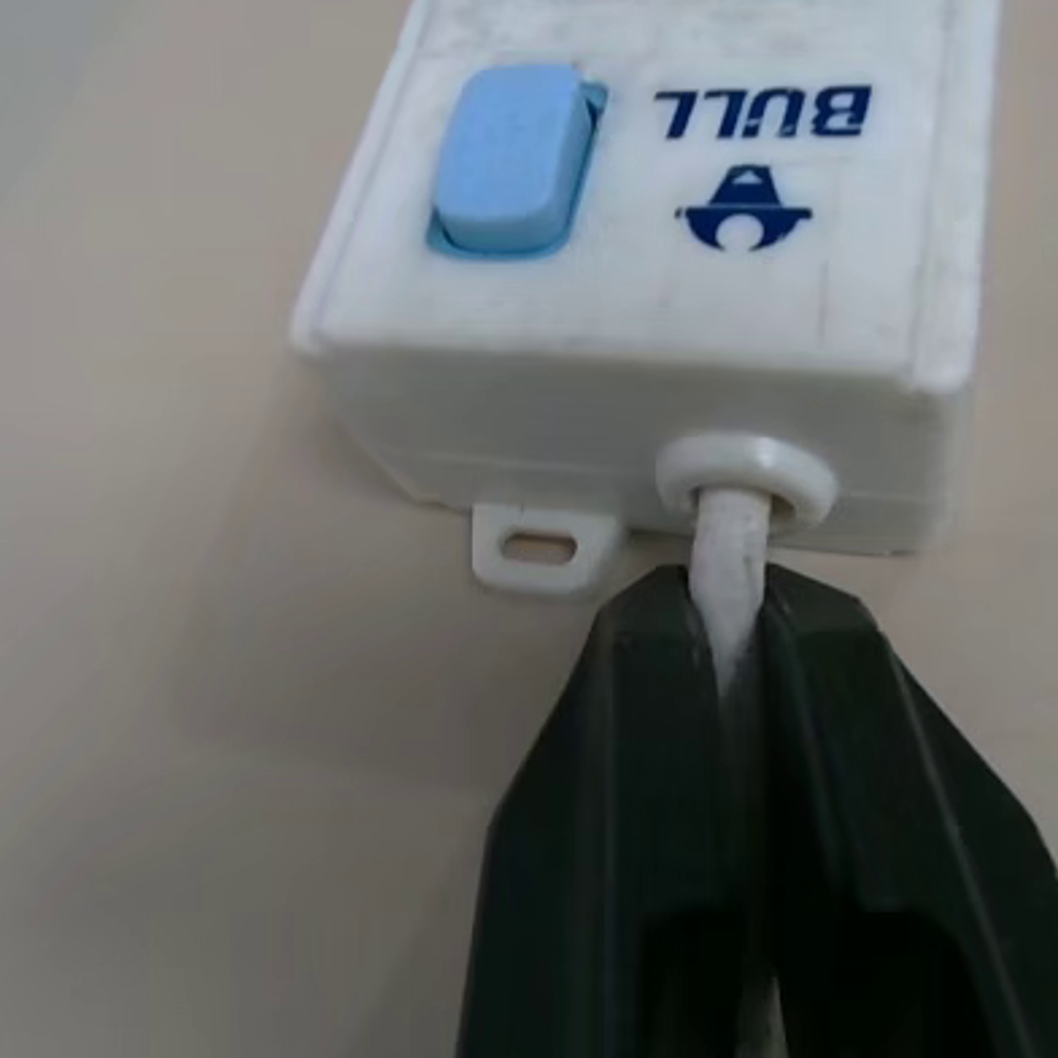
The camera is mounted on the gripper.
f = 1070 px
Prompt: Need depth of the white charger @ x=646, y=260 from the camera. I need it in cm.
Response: Roughly 9.0 cm

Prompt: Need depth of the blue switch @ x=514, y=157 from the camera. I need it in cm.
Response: Roughly 9.2 cm

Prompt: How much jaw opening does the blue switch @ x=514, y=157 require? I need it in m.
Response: Roughly 0.013 m

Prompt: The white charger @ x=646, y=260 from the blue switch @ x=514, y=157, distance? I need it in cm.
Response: Roughly 1.5 cm

